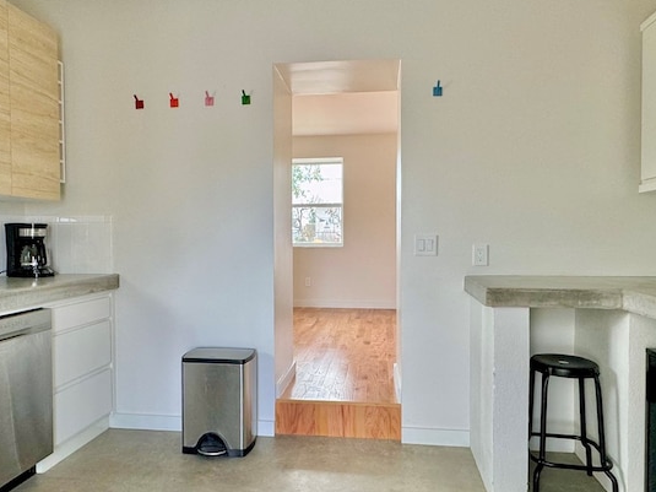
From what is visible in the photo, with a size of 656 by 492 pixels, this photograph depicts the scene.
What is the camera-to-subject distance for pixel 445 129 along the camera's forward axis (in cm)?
256

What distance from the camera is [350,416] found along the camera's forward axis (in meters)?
2.67

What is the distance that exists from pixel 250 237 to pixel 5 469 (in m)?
1.58

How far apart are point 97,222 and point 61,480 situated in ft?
4.70

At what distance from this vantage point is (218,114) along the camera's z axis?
2717 millimetres

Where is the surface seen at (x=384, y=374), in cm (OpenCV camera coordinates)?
(41, 94, 332)

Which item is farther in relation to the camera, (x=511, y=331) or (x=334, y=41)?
(x=334, y=41)

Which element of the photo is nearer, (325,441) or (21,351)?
(21,351)

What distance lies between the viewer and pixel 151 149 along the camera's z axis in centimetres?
277

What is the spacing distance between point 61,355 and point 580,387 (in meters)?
2.57

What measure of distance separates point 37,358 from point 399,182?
2.13m

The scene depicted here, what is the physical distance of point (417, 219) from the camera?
259 centimetres

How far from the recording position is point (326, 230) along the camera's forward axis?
6750mm

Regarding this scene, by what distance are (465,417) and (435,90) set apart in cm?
186

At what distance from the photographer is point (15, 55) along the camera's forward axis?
7.87 feet

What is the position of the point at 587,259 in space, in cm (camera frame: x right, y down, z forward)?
(142, 7, 249)

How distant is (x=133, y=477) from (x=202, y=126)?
6.34 ft

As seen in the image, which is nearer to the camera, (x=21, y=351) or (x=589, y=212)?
(x=21, y=351)

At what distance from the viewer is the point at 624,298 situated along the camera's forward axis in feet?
6.25

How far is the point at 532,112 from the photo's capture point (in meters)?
2.50

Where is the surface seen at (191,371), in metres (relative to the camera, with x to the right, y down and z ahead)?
(-0.74, 0.68, 2.47)
